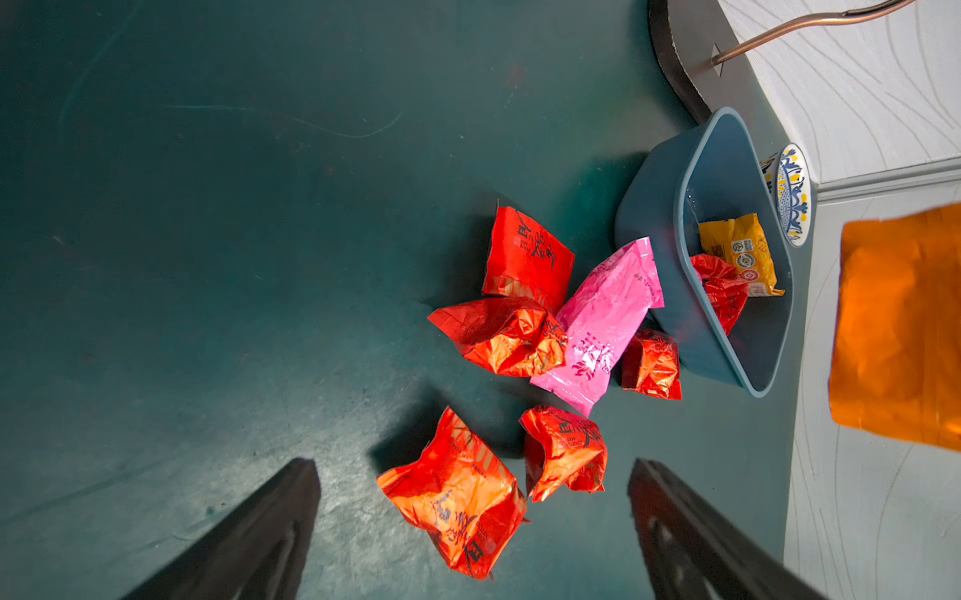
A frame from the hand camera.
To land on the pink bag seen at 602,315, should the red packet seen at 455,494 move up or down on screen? up
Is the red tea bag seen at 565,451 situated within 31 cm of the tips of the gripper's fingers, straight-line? Yes.
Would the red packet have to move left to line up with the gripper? No.
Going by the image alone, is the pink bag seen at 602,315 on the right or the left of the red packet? right
